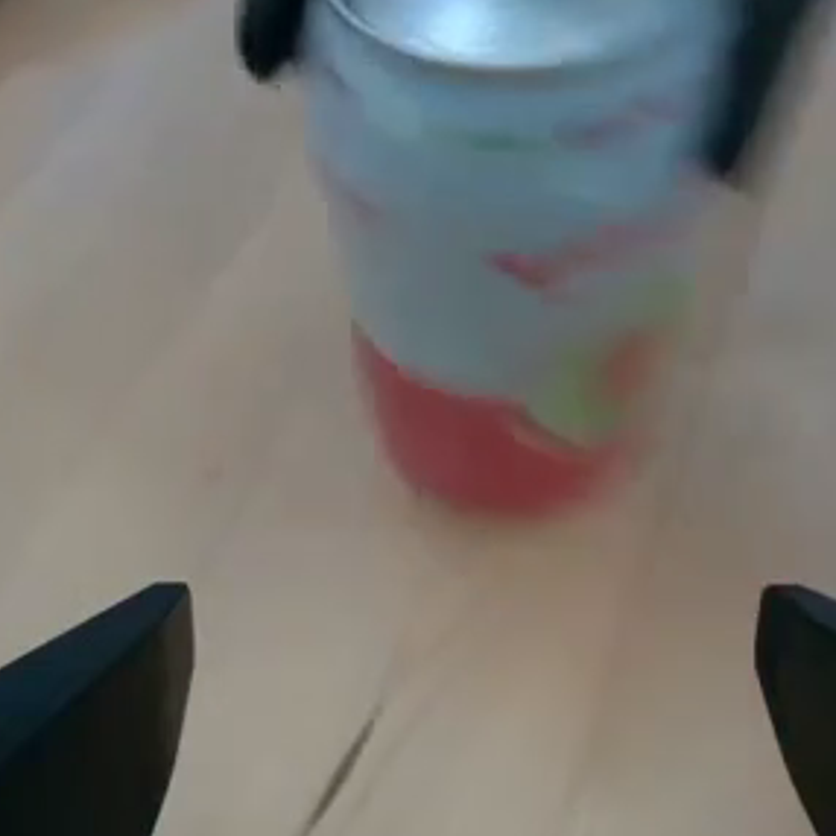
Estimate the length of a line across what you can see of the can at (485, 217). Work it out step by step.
True size ≈ 5.4 cm
Edge pixels: (331, 217), (685, 217)
Size in pixels = 685 - 331 = 354 px
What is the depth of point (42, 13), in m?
0.380
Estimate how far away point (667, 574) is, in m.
0.202
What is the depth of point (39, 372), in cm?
26.4
